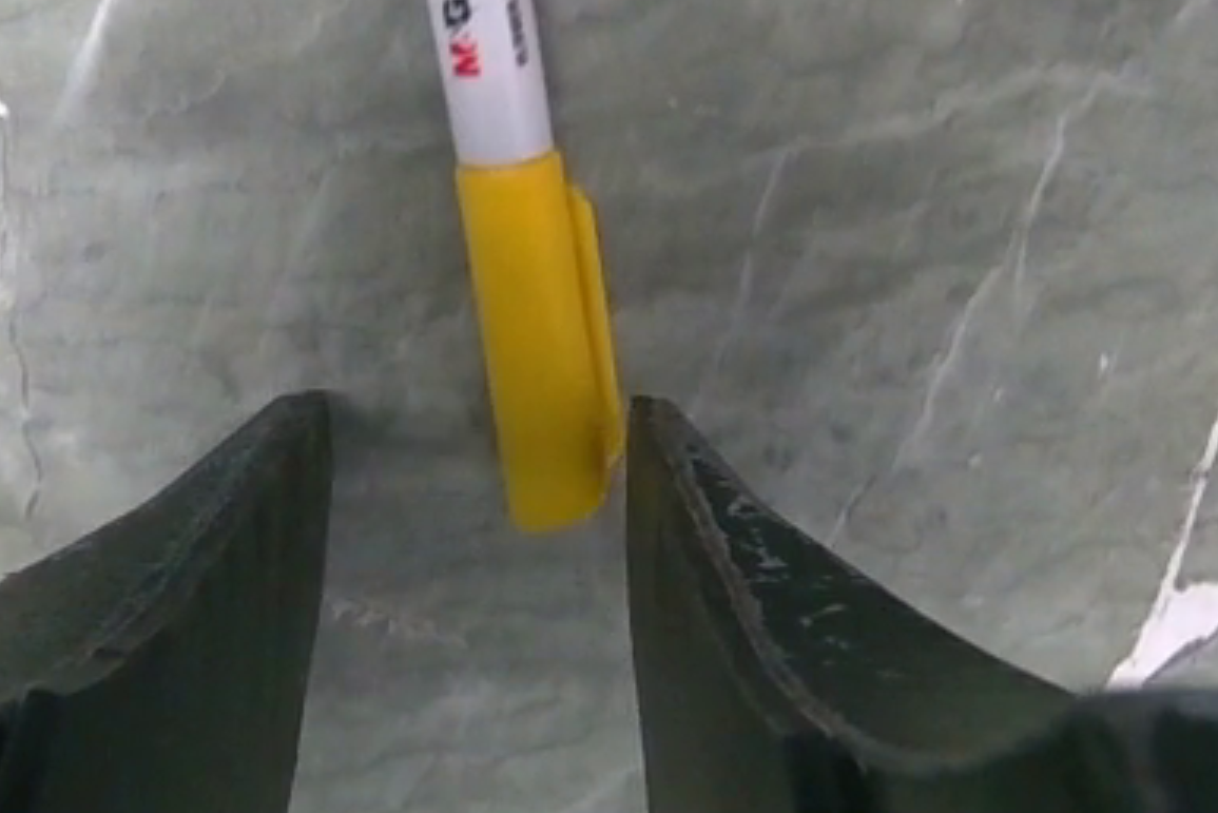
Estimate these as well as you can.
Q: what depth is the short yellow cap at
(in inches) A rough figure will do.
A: about 5 inches
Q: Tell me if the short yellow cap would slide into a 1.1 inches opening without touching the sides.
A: yes
